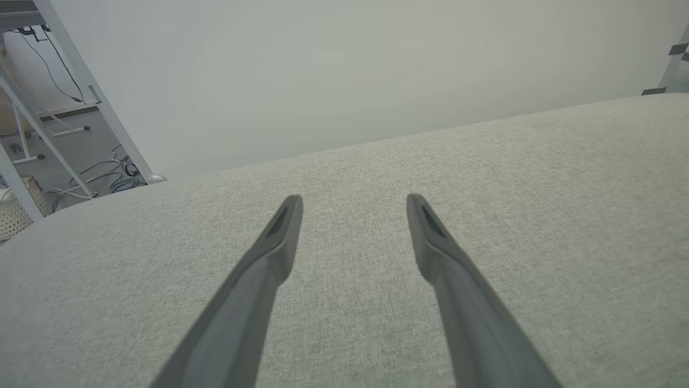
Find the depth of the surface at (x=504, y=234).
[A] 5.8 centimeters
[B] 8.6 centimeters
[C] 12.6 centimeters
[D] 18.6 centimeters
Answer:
[D] 18.6 centimeters
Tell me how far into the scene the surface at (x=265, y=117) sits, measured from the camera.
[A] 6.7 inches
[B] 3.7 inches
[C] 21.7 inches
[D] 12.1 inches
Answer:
[C] 21.7 inches
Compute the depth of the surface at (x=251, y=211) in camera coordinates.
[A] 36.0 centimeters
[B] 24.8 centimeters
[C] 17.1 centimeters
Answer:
[B] 24.8 centimeters
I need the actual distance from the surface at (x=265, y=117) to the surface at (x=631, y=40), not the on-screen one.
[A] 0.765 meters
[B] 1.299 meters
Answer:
[A] 0.765 meters
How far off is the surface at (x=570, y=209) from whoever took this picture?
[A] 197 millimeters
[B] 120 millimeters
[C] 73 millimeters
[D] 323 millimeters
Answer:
[A] 197 millimeters
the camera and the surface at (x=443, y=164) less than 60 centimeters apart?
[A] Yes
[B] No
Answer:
[A] Yes
